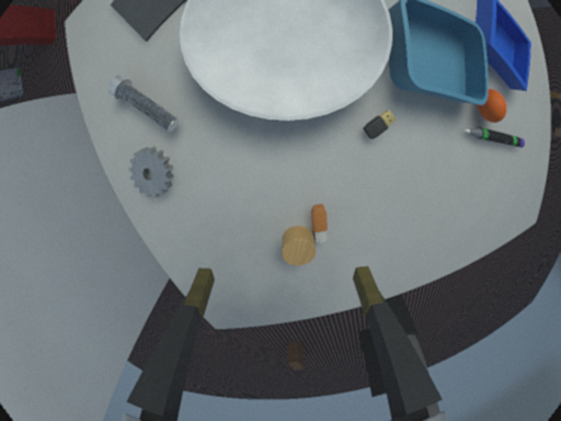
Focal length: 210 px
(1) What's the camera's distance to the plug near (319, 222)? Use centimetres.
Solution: The distance from the camera to the plug near (319, 222) is 21.3 cm.
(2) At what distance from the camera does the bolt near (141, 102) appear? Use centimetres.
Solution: The camera is separated from the bolt near (141, 102) by 15.4 cm.
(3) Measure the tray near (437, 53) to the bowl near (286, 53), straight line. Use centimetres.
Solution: The distance of the tray near (437, 53) from the bowl near (286, 53) is about 15.9 cm.
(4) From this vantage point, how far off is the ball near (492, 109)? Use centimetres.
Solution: The ball near (492, 109) has a depth from the camera of 12.3 cm.
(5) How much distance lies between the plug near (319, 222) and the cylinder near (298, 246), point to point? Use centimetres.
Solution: As the crow flies, the plug near (319, 222) to the cylinder near (298, 246) is 3.2 cm.
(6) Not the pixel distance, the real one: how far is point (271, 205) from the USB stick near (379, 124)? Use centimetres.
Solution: The direct distance between point (271, 205) and the USB stick near (379, 124) works out to 13.6 cm.
